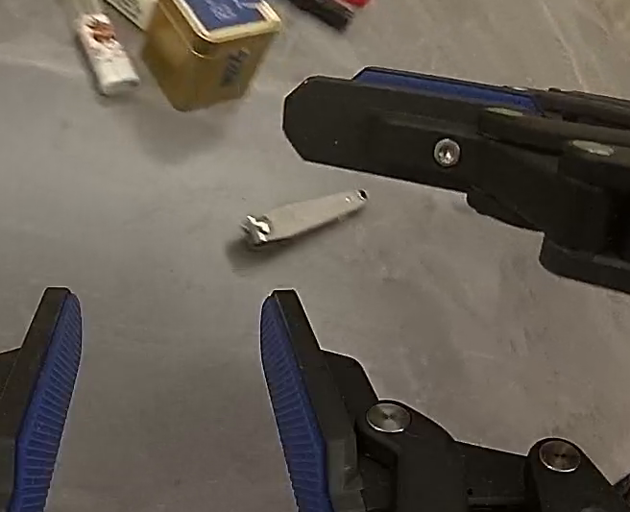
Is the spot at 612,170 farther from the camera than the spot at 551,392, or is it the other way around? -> The spot at 551,392.
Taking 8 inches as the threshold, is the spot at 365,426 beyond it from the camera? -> No.
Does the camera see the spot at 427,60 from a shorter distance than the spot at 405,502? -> No.
